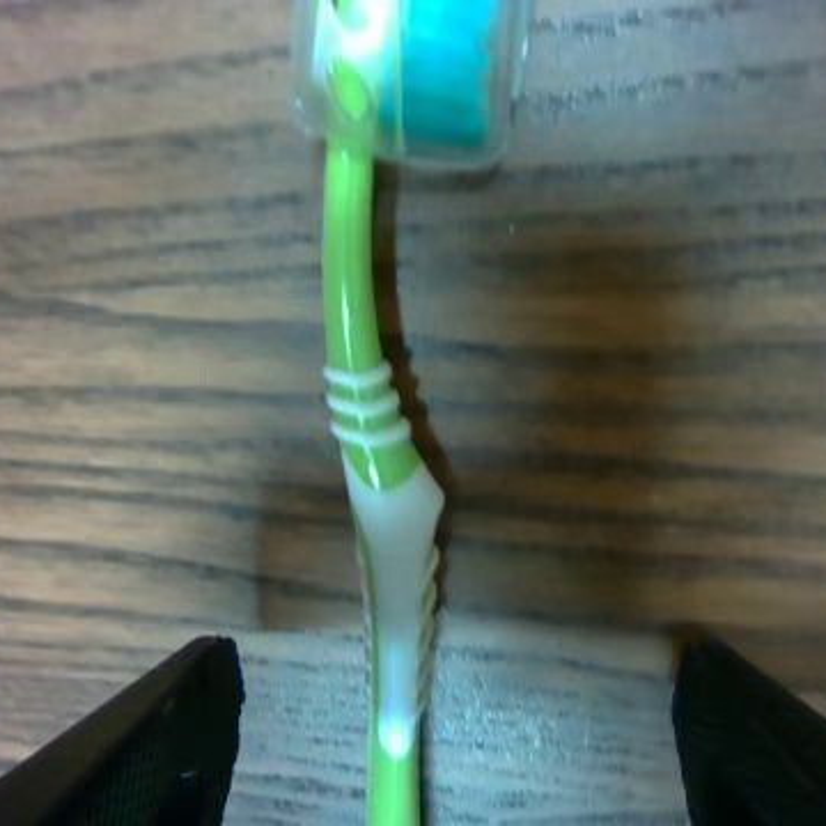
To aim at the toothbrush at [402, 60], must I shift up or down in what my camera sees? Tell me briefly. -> Up from the camera's view.
